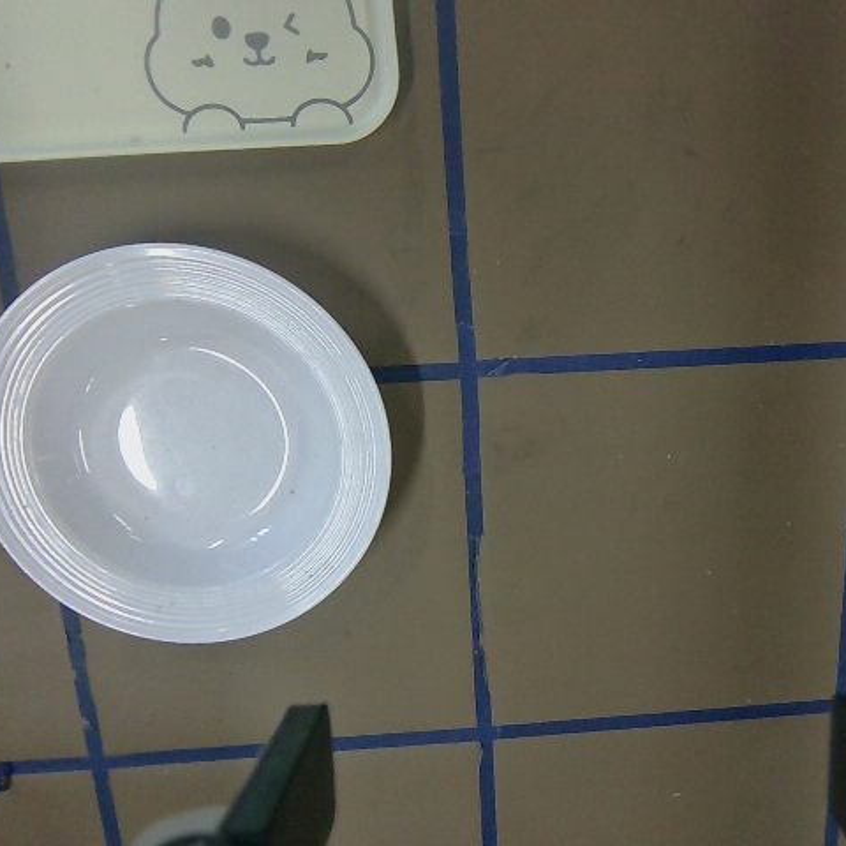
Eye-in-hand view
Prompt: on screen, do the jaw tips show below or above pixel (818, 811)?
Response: Above

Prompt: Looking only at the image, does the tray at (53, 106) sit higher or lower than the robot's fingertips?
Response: Higher

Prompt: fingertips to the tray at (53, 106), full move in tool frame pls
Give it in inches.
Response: Left by 9.8 inches; up by 7.5 inches; forward by 11.0 inches

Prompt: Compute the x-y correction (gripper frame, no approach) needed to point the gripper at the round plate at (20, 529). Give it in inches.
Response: Left by 11.1 inches; down by 1.2 inches

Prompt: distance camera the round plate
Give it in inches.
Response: 17.5 inches

